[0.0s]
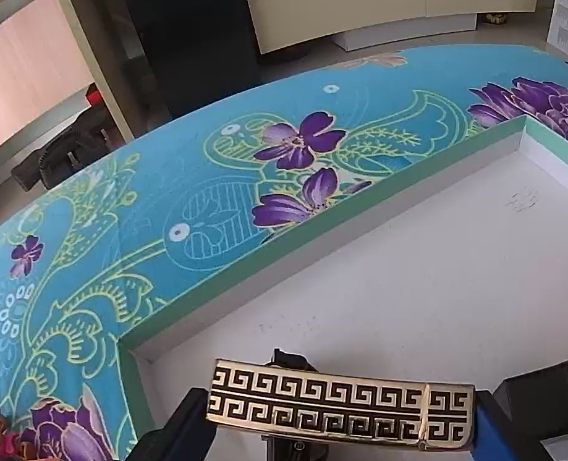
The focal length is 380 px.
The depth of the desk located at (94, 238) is 26.5 centimeters.
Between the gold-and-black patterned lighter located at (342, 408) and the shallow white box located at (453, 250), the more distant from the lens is the shallow white box.
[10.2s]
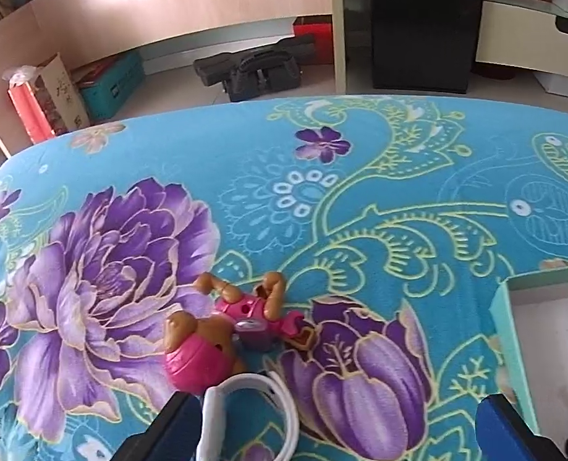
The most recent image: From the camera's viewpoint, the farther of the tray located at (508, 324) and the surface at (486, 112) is the surface at (486, 112).
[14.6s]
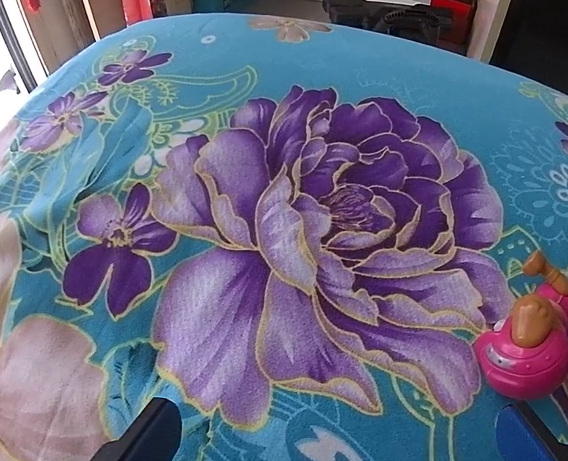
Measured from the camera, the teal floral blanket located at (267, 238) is 18.4 centimeters away.
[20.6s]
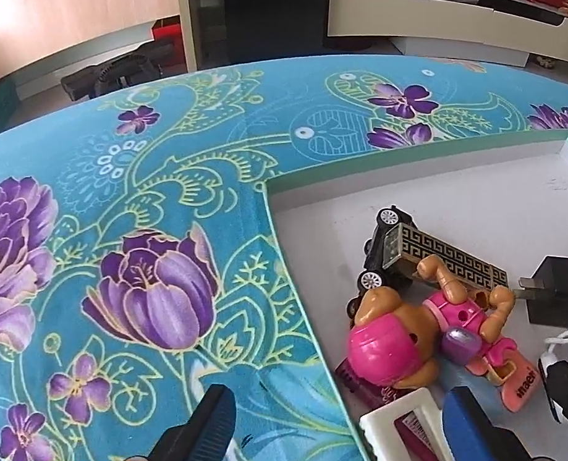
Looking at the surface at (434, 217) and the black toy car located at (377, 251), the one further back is the surface at (434, 217).
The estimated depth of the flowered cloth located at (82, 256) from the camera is 24.2 centimeters.
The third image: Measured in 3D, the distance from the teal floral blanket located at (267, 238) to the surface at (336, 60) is 17.5 centimeters.
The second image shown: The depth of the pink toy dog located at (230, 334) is 18.5 centimeters.
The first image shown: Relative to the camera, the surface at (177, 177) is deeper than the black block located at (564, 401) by 18.6 centimeters.
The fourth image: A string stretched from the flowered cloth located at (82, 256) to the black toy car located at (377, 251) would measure 19.8 centimeters.
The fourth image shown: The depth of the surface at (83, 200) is 27.5 centimeters.
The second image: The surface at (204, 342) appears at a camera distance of 17.1 centimeters.
